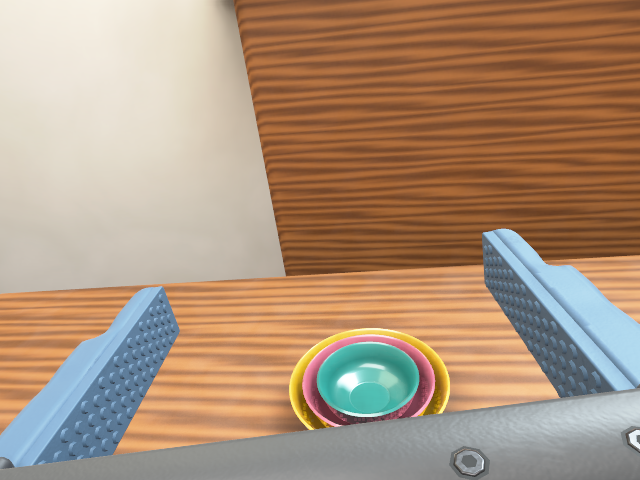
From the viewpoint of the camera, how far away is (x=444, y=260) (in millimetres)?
782

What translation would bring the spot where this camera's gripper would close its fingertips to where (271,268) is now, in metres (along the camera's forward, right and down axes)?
(0.946, -0.124, 0.057)

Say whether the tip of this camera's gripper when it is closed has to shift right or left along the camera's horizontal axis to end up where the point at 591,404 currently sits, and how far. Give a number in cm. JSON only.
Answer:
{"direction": "right", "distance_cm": 3.6}

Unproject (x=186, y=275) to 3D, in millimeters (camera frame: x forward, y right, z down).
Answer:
(1133, -350, 93)

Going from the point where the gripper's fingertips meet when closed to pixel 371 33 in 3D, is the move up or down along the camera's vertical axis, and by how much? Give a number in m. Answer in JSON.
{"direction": "up", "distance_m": 0.315}

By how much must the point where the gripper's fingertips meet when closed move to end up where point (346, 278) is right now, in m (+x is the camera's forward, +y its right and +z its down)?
(0.506, 0.040, 0.043)

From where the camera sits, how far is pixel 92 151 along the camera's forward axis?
0.998 metres

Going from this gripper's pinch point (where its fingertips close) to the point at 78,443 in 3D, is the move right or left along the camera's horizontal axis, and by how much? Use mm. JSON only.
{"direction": "left", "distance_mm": 57}

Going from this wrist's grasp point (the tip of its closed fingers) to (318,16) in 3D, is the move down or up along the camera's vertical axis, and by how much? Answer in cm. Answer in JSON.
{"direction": "up", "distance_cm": 33.7}

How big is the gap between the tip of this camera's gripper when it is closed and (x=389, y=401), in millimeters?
301

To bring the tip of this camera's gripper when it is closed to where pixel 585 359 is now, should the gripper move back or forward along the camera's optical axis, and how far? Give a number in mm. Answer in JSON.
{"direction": "back", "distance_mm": 68}

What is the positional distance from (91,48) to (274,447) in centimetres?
104.4

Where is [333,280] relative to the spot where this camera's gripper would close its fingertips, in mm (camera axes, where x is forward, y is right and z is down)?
(505, 20, 46)

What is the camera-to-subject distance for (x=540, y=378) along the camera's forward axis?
0.440m

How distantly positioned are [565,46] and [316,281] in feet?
1.606

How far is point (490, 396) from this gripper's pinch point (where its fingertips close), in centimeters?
35.2

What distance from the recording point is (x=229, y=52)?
2.860ft

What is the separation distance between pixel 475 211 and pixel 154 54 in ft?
2.318

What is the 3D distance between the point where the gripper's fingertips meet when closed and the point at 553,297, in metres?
0.074

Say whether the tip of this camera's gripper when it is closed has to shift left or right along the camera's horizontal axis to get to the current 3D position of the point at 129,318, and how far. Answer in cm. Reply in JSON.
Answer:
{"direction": "left", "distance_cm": 6.0}
